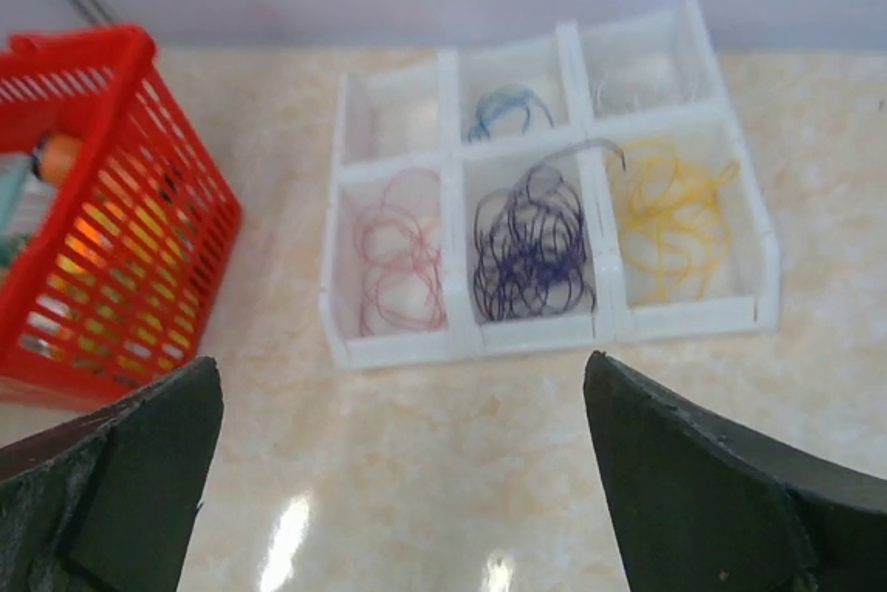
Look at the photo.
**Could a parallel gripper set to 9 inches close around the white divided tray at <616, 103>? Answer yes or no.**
No

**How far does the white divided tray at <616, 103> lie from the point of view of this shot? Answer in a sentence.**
In this image, the depth of the white divided tray at <616, 103> is roughly 24.6 inches.

